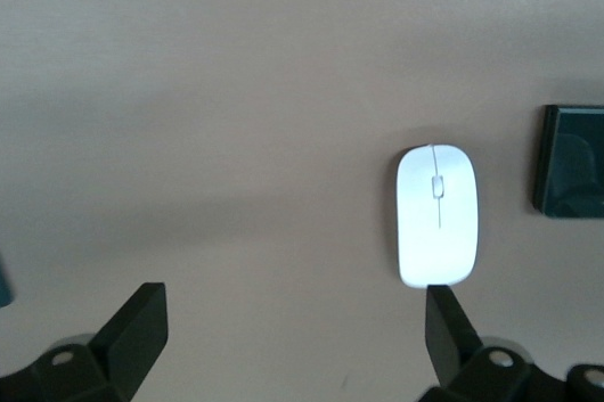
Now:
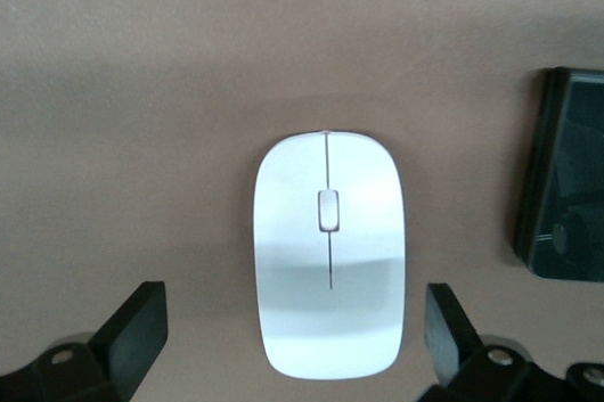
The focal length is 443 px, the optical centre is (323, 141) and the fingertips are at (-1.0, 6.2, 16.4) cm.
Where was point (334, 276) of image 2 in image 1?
[442, 221]
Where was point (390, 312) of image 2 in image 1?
[470, 240]
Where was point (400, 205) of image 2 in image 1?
[474, 183]
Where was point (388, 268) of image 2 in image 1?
[469, 216]
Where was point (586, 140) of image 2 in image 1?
[573, 151]
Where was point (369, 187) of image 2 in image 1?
[458, 173]
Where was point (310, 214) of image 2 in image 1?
[428, 189]
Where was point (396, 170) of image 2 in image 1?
[470, 164]
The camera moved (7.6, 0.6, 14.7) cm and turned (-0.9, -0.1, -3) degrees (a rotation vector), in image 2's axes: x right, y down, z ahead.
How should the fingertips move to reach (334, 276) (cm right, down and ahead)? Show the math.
Same point in image 1: (442, 221)
Lens distortion: small
With the camera's turn undone = (442, 221) rotated by (0.9, 0.1, 3) degrees = (438, 220)
Shift in x = 438 − 334 = 104 px
Pixels from centre = 438 − 323 = 115 px
Depth = (focal length × move right − pixels from centre × move ahead) ÷ shift = (443 × 7.6 − 115 × 14.7) ÷ 104 = (3366.8 − 1690.5) ÷ 104 = 1676.3 ÷ 104 = 16.1 cm
Right of the camera = (x − centre x) × depth ÷ focal length = (334 − 323) × 16.1 ÷ 443 = 0.4 cm
Down from the camera = (y − centre y) × depth ÷ focal length = (276 − 141) × 16.1 ÷ 443 = 4.9 cm
Offset = (right, down, depth) − fingertips = (0.4, 4.9, 16.1) − (-1.0, 6.2, 16.4) = (1.4, -1.3, -0.3) cm
Between the fingers? maybe
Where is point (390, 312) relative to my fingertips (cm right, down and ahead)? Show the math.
Same point in image 1: (470, 240)
Lens distortion: small
With the camera's turn undone = (470, 240) rotated by (0.9, 0.1, 3) degrees = (465, 240)
Shift in x = 465 − 390 = 75 px
Pixels from centre = 465 − 323 = 142 px
Depth = (focal length × move right − pixels from centre × move ahead) ÷ shift = (443 × 7.6 − 142 × 14.7) ÷ 75 = (3366.8 − 2087.4) ÷ 75 = 1279.4 ÷ 75 = 17.1 cm
Right of the camera = (x − centre x) × depth ÷ focal length = (390 − 323) × 17.1 ÷ 443 = 2.6 cm
Down from the camera = (y − centre y) × depth ÷ focal length = (312 − 141) × 17.1 ÷ 443 = 6.6 cm
Offset = (right, down, depth) − fingertips = (2.6, 6.6, 17.1) − (-1.0, 6.2, 16.4) = (3.6, 0.4, 0.7) cm
Between the fingers? maybe
